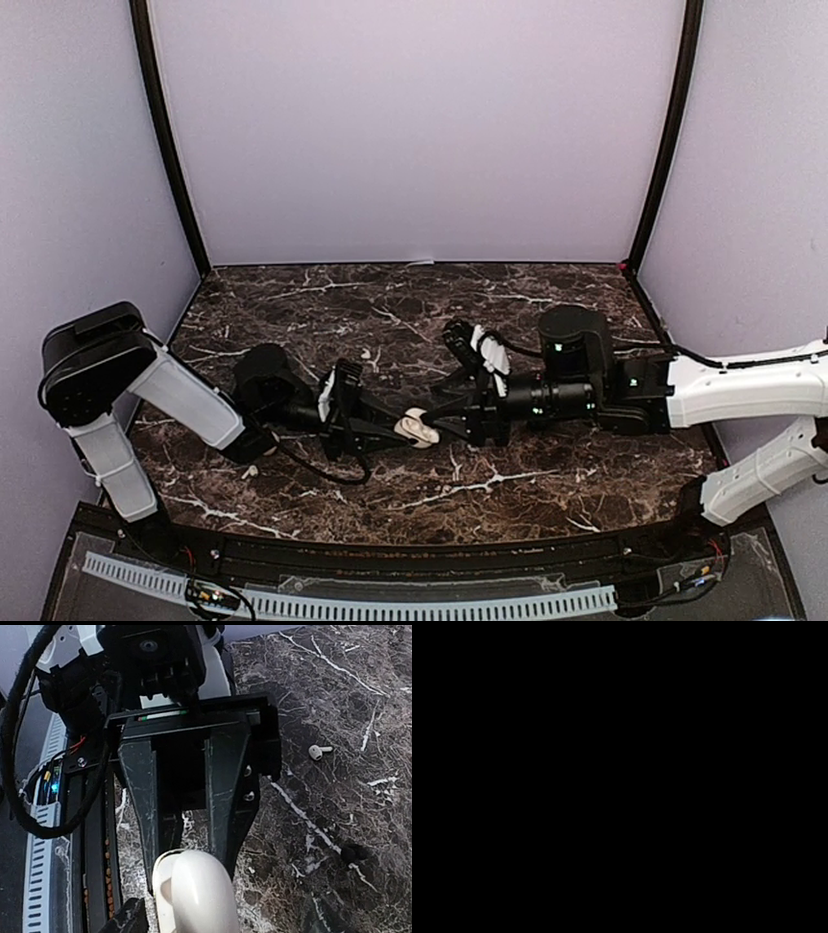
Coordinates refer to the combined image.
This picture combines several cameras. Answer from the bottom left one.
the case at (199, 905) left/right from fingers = 0.8 cm to the left
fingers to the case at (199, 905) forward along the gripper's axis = 0.6 cm
